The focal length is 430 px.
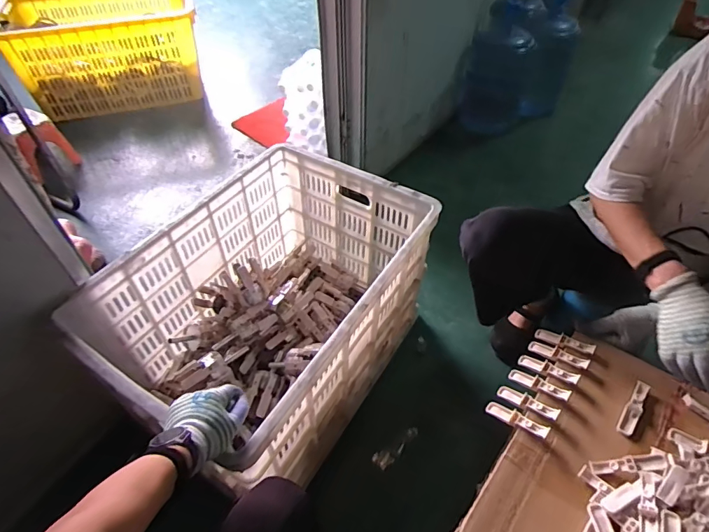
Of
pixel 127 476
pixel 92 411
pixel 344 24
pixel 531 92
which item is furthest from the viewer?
pixel 531 92

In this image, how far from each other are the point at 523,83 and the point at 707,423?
154.7cm

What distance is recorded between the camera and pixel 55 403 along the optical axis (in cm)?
100.1

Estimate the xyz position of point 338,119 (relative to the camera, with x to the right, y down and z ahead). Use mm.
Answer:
(-53, -475, 1405)

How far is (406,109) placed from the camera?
5.445 feet

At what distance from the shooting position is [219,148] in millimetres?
1912

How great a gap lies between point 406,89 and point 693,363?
4.117 ft

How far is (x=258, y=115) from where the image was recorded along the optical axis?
80.05 inches

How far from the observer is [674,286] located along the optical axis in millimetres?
713

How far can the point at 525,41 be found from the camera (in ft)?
5.660

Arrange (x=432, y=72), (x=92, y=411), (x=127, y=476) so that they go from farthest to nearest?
(x=432, y=72), (x=92, y=411), (x=127, y=476)

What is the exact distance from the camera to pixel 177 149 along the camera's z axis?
6.637 ft

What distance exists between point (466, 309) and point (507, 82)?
3.822ft

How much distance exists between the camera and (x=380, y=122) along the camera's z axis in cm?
152.7

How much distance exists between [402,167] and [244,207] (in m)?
0.904

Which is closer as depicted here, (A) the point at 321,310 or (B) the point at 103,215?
(A) the point at 321,310

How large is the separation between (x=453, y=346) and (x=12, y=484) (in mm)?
1166

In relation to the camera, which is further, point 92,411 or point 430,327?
point 430,327

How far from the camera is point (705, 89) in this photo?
0.701 metres

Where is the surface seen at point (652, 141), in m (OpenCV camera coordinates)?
(0.525, -0.219, 0.764)

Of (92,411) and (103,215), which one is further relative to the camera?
(103,215)

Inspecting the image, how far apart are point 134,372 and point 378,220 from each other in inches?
28.00

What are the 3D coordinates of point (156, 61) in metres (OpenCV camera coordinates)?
(-0.928, -0.955, 2.029)
